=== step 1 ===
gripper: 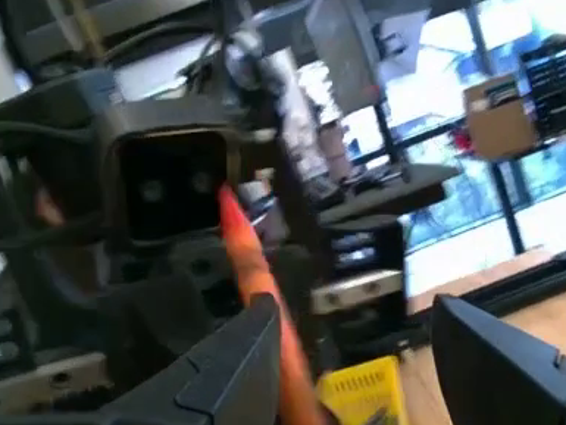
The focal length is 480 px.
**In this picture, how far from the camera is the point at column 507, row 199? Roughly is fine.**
261 cm

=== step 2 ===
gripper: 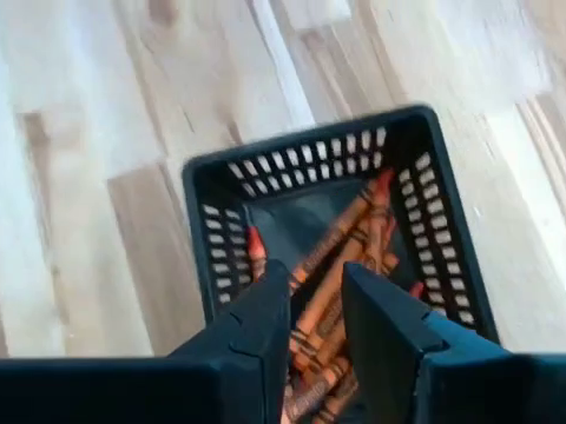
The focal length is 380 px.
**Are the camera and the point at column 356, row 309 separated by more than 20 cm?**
no

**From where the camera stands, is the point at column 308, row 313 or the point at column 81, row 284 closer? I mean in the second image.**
the point at column 308, row 313

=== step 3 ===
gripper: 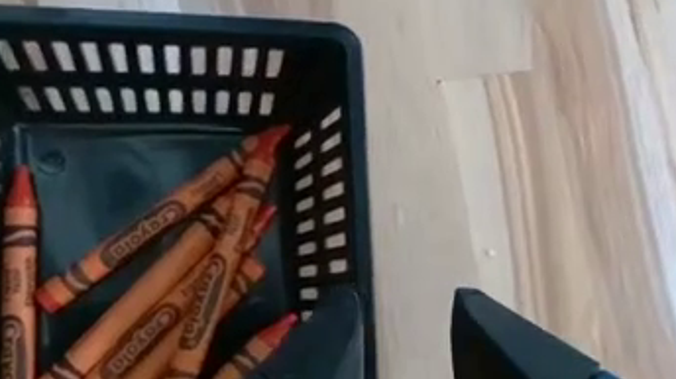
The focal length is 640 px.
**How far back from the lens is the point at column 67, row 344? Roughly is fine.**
19 cm

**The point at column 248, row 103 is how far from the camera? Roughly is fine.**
20 cm

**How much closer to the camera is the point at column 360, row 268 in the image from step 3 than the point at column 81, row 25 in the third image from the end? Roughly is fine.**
274 cm

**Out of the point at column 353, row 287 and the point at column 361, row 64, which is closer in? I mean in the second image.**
the point at column 353, row 287

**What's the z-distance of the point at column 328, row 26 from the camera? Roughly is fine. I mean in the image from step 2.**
23 cm

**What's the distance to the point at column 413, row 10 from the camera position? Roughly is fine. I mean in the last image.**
24 cm

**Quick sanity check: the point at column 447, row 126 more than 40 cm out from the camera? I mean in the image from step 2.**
no

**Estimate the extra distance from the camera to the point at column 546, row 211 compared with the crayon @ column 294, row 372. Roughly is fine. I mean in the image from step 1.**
316 cm

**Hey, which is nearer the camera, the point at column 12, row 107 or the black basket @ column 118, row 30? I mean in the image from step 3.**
the black basket @ column 118, row 30

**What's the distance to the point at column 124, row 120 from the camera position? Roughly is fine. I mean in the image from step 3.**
20 cm

